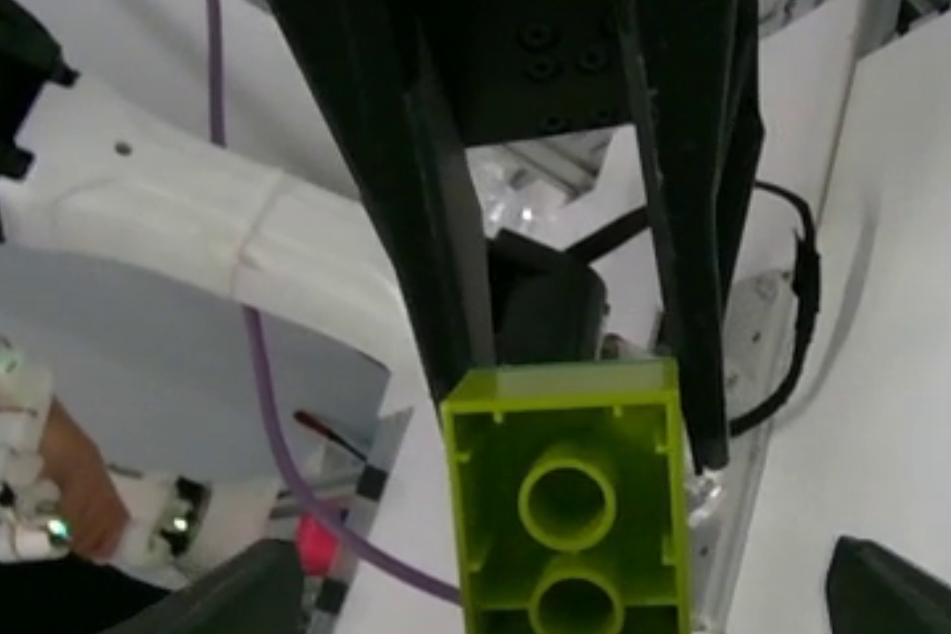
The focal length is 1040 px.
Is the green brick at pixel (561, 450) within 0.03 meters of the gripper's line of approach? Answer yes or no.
yes

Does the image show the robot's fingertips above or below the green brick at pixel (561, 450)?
below

